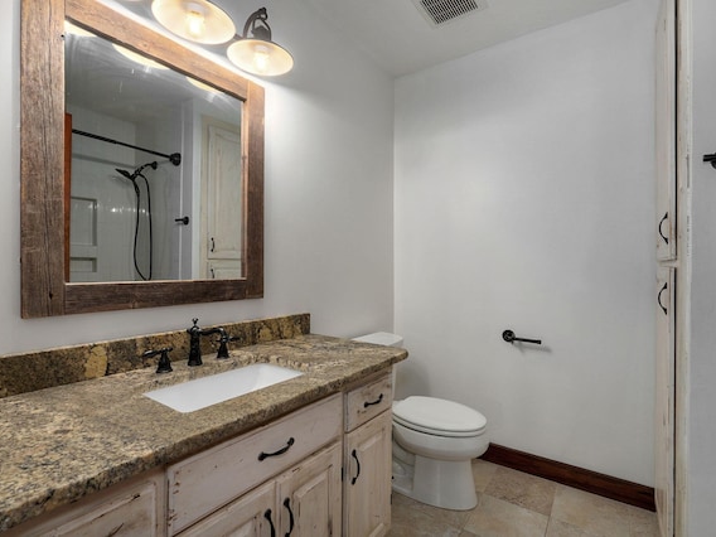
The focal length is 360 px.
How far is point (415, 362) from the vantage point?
2509 mm

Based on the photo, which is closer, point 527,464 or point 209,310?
point 209,310

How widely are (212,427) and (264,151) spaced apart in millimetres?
1237

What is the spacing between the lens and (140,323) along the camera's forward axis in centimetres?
129

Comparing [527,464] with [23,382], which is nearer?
[23,382]

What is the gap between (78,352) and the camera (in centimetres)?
111

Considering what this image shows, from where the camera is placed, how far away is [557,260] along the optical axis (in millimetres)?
1979

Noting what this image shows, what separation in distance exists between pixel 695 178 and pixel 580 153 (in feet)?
3.15

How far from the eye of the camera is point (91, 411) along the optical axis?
0.89 meters

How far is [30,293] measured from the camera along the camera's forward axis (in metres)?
1.05

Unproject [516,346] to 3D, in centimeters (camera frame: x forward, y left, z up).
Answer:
(212, -94, -46)

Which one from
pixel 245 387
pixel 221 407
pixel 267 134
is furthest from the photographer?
pixel 267 134

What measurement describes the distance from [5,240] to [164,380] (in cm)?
56

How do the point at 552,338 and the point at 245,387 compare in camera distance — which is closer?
the point at 245,387

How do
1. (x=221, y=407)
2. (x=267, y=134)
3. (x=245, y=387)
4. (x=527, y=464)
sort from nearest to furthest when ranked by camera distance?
(x=221, y=407) → (x=245, y=387) → (x=267, y=134) → (x=527, y=464)

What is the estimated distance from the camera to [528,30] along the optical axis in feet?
6.69

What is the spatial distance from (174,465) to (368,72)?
2.34 m

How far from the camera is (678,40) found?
1217mm

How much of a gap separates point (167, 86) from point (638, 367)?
244 centimetres

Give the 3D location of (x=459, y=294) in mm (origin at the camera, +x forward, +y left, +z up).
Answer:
(2325, -660, -167)

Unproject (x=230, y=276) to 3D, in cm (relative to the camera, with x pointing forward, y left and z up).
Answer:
(156, 53, -3)

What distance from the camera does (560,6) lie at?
1841 millimetres

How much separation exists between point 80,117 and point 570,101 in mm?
2207
